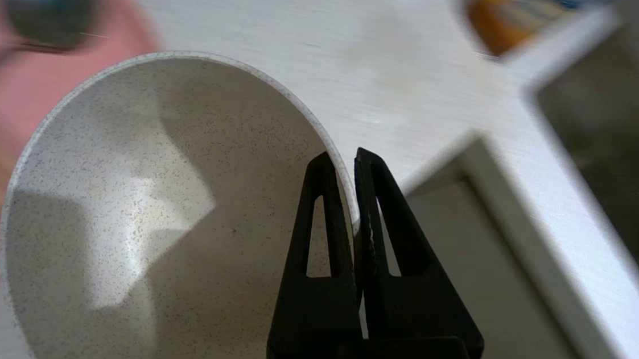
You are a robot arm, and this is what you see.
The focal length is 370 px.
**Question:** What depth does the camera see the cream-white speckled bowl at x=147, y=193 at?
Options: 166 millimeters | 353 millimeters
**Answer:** 166 millimeters

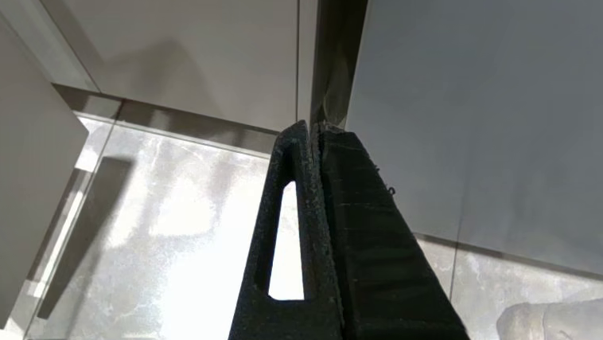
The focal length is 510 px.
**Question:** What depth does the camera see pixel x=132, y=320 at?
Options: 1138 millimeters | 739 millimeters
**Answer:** 739 millimeters

